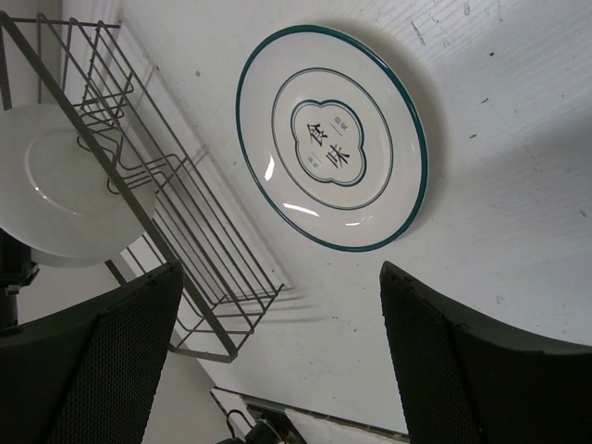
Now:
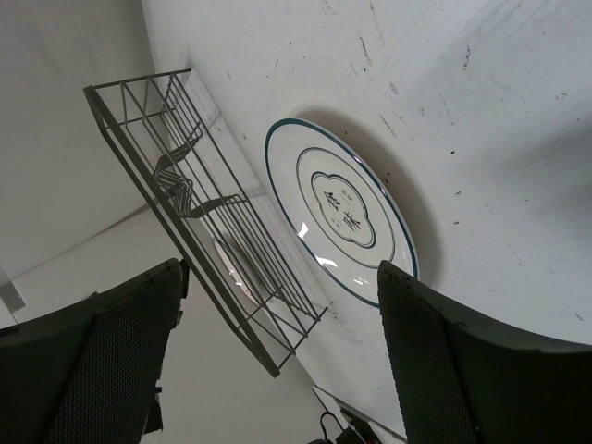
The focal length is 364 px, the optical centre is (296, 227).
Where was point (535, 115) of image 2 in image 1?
out of view
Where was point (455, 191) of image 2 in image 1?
[482, 98]
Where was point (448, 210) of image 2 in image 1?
[466, 123]
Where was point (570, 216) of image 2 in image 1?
out of view
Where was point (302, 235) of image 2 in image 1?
[263, 184]
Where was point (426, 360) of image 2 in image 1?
on the gripper
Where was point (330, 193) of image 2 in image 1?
[316, 125]
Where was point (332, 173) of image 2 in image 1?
[326, 99]
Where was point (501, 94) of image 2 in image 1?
out of view
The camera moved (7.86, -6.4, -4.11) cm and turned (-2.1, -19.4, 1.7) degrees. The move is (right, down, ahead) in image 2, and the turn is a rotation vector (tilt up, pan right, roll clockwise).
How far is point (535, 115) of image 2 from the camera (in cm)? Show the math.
Match in image 1: out of view, so can't triangulate
Depth by eye ~ 14.1 cm
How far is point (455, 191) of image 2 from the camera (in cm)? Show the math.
Match in image 1: (482, 98)
Lens distortion: small
With the camera's turn undone = (482, 98) rotated by (2.1, 19.4, -1.7) degrees = (679, 33)
Disparity in x = 679 - 455 = 224 px
Pixels from centre = 679 - 296 = 383 px
Depth = (focal length * move right - pixels from centre * move ahead) / disparity = (364 * 7.86 - 383 * (-4.11)) / 224 = (2861.04 - (-1574.13)) / 224 = 4435.17 / 224 = 19.8 cm
